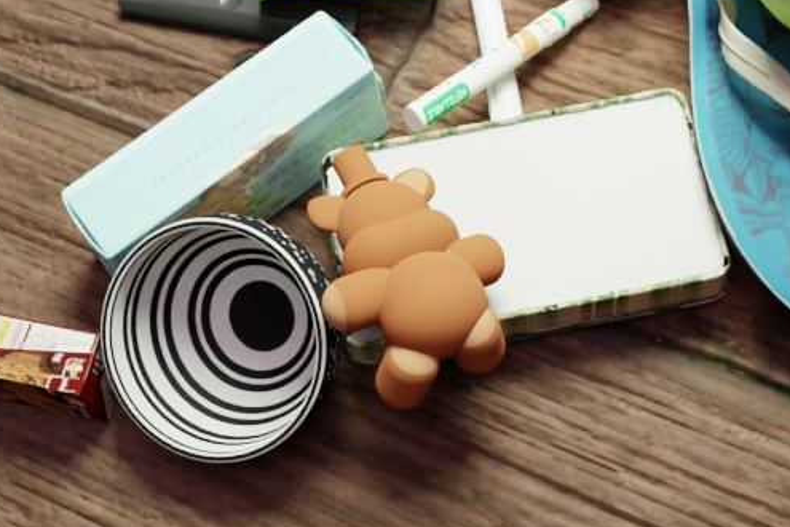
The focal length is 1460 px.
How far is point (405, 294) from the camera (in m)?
0.689
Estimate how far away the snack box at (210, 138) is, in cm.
79.2
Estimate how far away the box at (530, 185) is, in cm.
77.9
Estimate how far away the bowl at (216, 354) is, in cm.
74.3
